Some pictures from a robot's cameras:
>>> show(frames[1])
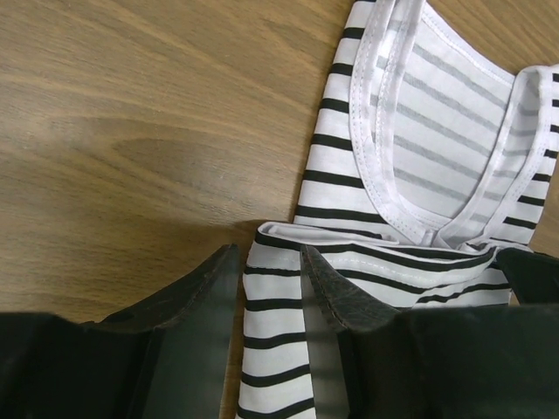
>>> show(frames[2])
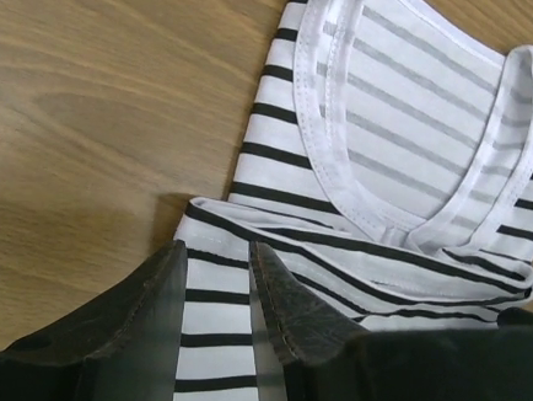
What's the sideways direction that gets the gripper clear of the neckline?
left

